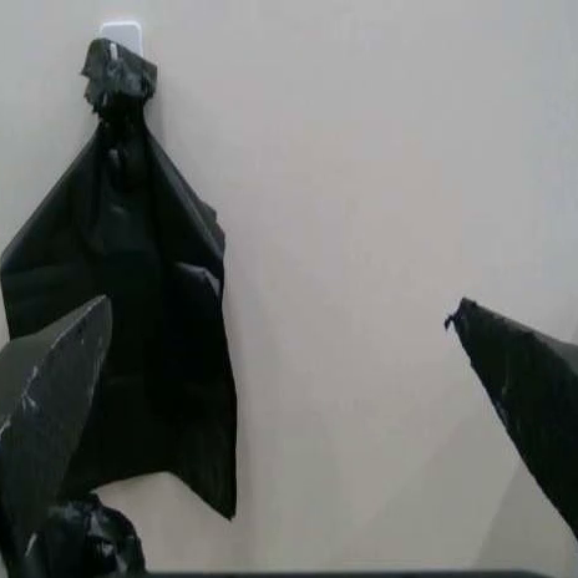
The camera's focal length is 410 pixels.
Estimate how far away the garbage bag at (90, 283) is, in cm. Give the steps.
Physical size ~ 25.4 cm
Edge pixels: (2, 290), (223, 273)
Size in pixels = sqrt((223 - 2)**2 + (290 - 273)**2) = 222 px
Depth = focal length * physical size / size in pixels = 410 * 25.4 / 222 = 46.9 cm
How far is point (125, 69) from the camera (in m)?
0.440
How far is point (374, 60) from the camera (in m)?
0.474
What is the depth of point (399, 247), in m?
0.510
